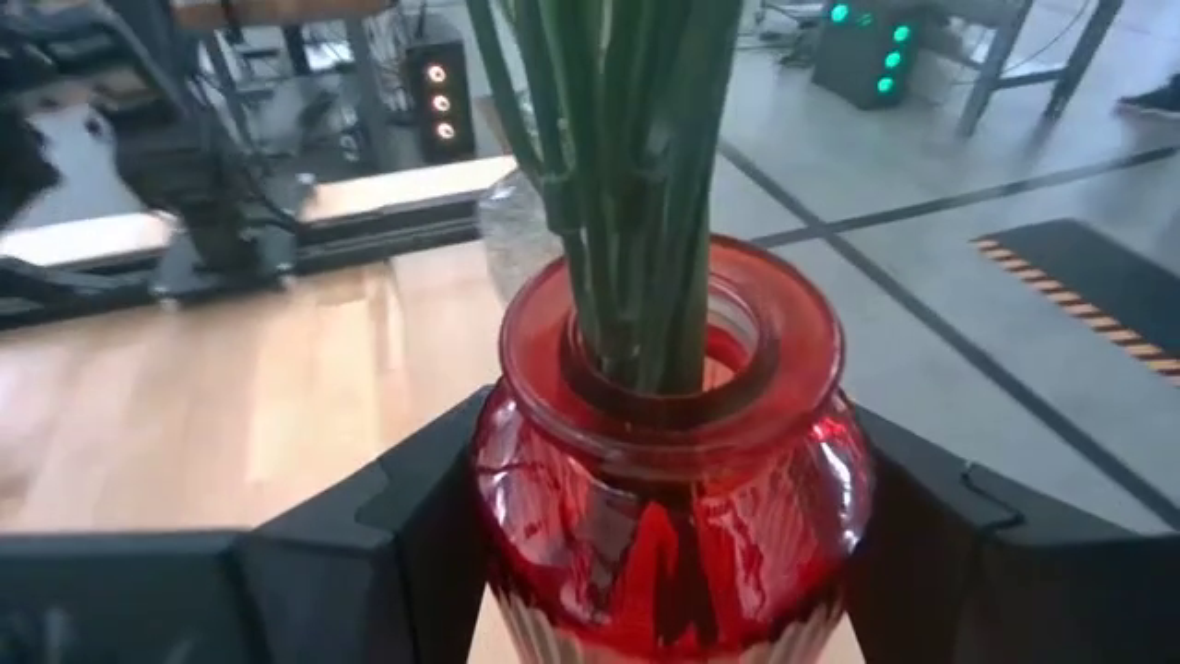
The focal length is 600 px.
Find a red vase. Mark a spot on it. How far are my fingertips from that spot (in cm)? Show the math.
Where the fingertips would meet: at (647, 430), depth ~ 10.9 cm
Red vase: at (673, 506), depth ~ 7.2 cm
Ahead = object depth - fingertip depth = 7.2 - 10.9 = -3.7 cm
Right of the fingertips ~ 0.0 cm
Down from the fingertips ~ 0.3 cm
Distance = sqrt(ahead**2 + right**2 + down**2) = sqrt((-3.7)**2 + 0.0**2 + 0.3**2) = 3.7 cm
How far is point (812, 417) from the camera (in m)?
0.071
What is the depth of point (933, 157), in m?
2.567
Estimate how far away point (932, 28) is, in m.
2.838
